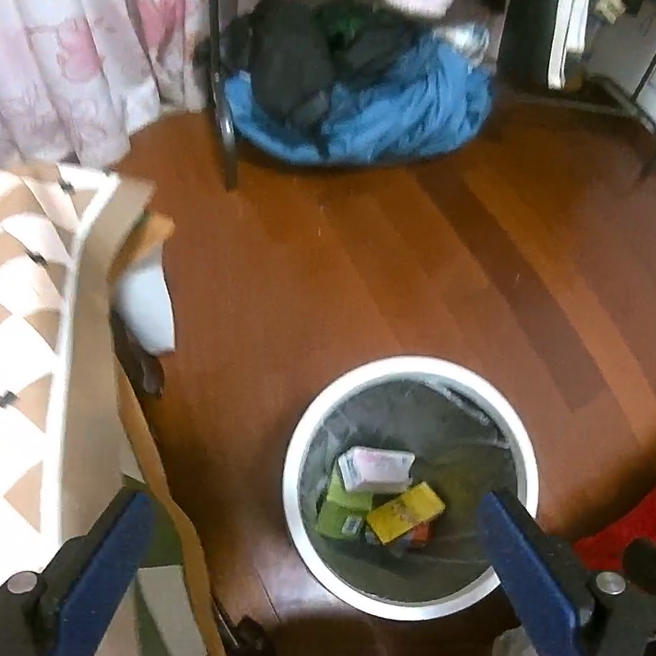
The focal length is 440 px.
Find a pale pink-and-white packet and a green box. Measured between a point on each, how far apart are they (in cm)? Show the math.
Pale pink-and-white packet: pixel (376, 468), depth ≈ 52.6 cm
Green box: pixel (338, 516), depth ≈ 53.8 cm
Difference across the image ≈ 8.1 cm
Depth difference = 53.8 - 52.6 = 1.2 cm
Total distance = sqrt(difference across the image^2 + depth difference^2) = sqrt(8.1^2 + 1.2^2) = 8.2 cm
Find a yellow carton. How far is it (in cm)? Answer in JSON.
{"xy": [406, 513], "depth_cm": 55.4}
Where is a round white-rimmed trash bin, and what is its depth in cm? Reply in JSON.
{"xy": [302, 513], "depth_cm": 36.9}
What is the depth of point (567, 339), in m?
0.759
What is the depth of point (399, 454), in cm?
55.0
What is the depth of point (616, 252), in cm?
87.0
